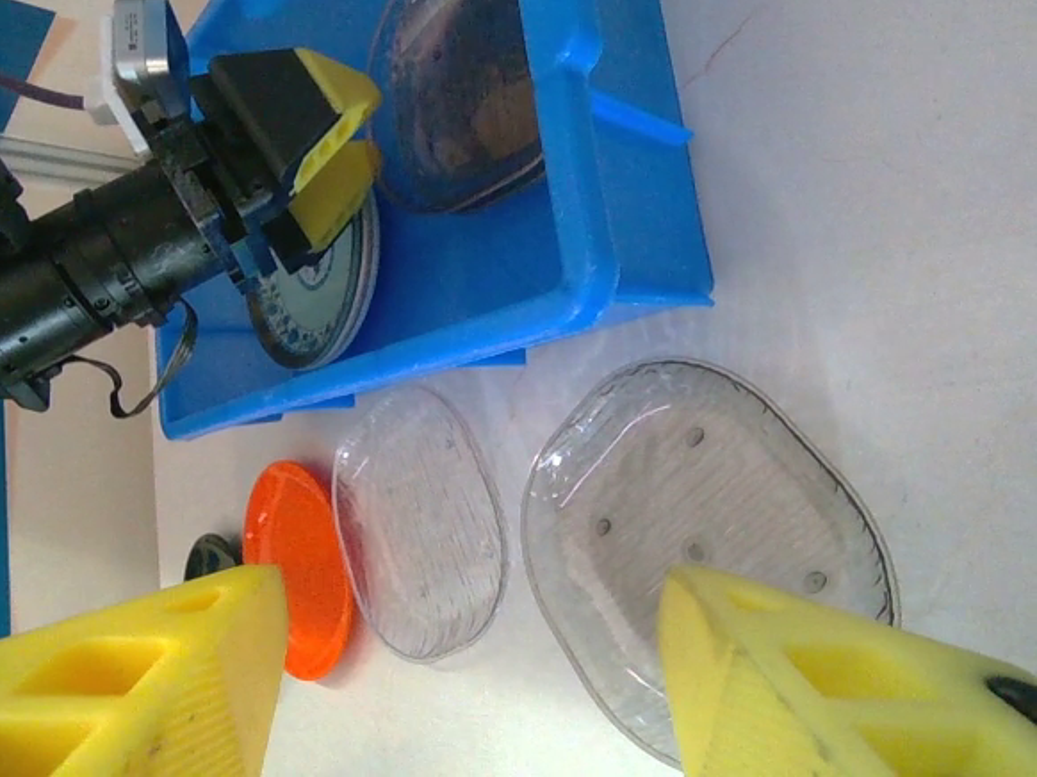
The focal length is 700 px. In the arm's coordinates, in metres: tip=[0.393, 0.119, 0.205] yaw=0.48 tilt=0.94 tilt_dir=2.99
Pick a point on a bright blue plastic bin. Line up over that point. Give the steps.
Bright blue plastic bin: pixel (599, 246)
Going straight down, the gripper lands at: (913, 470)
Error right in the picture ~ -0.053 m
Error up in the picture ~ 0.066 m
Picture right, in the arm's axes = (cos(yaw), sin(yaw)) = (cos(0.48), sin(0.48)) = (0.887, 0.462)
Picture up, in the arm's axes = (-sin(yaw), cos(yaw)) = (-0.462, 0.887)
Move = error right * picture right + error up * picture up = -0.053 * (0.887, 0.462) + 0.066 * (-0.462, 0.887) = (-0.078, 0.034) m
Goal = tip + move = (0.393, 0.119) + (-0.078, 0.034) = (0.315, 0.153) m
Distance to move = sqrt((-0.078)**2 + 0.034**2) = 0.085 m
Lined up already (within 0.02 m)? 0.085 >= 0.02, so no
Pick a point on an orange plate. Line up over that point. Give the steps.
Orange plate: pixel (291, 528)
Going straight down, the gripper lands at: (913, 470)
Error right in the picture ~ -0.399 m
Error up in the picture ~ -0.086 m
Picture right, in the arm's axes = (cos(yaw), sin(yaw)) = (cos(0.48), sin(0.48)) = (0.887, 0.462)
Picture up, in the arm's axes = (-sin(yaw), cos(yaw)) = (-0.462, 0.887)
Move = error right * picture right + error up * picture up = -0.399 * (0.887, 0.462) + (-0.086) * (-0.462, 0.887) = (-0.314, -0.261) m
Goal = tip + move = (0.393, 0.119) + (-0.314, -0.261) = (0.079, -0.142) m
Distance to move = sqrt((-0.314)**2 + (-0.261)**2) = 0.408 m
Lined up already (within 0.02 m)? 0.408 >= 0.02, so no
